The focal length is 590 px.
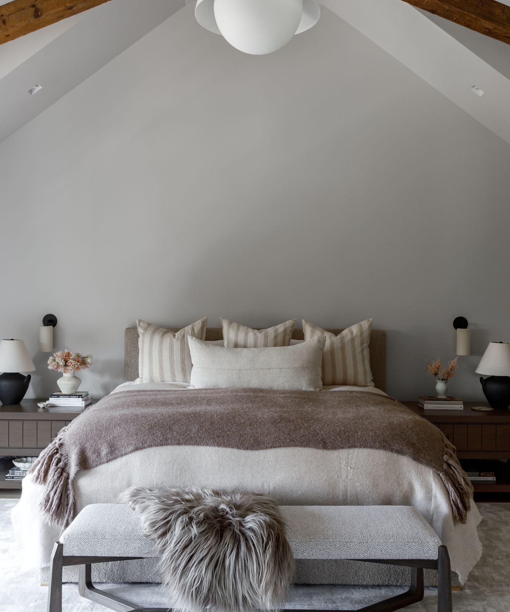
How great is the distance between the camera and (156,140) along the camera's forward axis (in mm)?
4257

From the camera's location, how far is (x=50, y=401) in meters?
3.85

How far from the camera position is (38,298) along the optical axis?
14.0 ft

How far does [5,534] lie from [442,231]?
3.34 m

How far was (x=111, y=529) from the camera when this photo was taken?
2.04 metres

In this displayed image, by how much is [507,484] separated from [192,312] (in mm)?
2354

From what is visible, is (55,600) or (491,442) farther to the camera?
(491,442)

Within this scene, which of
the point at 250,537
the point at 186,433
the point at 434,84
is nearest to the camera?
the point at 250,537

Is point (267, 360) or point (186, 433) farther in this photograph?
point (267, 360)

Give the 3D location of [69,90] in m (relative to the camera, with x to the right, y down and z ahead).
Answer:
(-1.34, -1.55, 4.21)

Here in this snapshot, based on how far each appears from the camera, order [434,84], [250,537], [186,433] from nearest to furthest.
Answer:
[250,537]
[186,433]
[434,84]

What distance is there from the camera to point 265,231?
4265mm

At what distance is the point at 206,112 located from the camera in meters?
4.26

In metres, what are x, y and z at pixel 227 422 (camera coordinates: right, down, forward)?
(-0.12, 0.51, 2.62)

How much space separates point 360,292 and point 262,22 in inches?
95.2

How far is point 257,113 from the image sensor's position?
168 inches

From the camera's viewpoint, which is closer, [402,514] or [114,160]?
[402,514]

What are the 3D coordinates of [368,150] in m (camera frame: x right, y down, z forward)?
(0.82, -1.13, 4.24)

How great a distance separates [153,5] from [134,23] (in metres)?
0.18

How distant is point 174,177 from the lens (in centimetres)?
426

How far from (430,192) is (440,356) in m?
1.18

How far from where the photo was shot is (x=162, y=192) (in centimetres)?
426

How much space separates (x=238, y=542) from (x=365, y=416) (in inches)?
37.0
